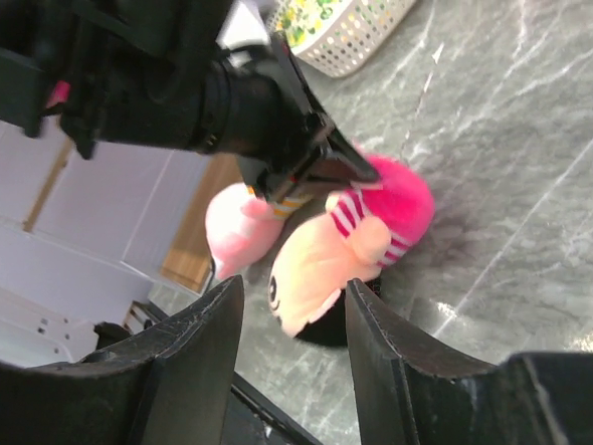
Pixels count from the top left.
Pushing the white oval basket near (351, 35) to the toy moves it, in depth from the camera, closer
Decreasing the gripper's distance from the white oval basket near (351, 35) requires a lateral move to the right.
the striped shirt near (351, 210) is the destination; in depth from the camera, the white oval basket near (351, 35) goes closer
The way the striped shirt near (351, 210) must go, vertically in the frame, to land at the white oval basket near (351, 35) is up.
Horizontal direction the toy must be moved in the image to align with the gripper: left.
